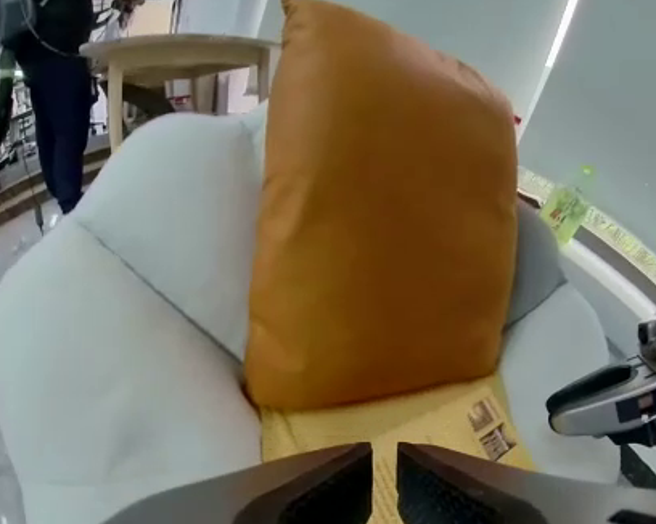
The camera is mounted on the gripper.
In this picture, how far from the camera is the point at (x=478, y=418)? Depth: 0.215 m.
How far is the point at (x=383, y=118) from where the picture was taken? Roughly 0.218 m.
Could you estimate how far the point at (x=383, y=309) is from the camera? I'd estimate 0.230 m.
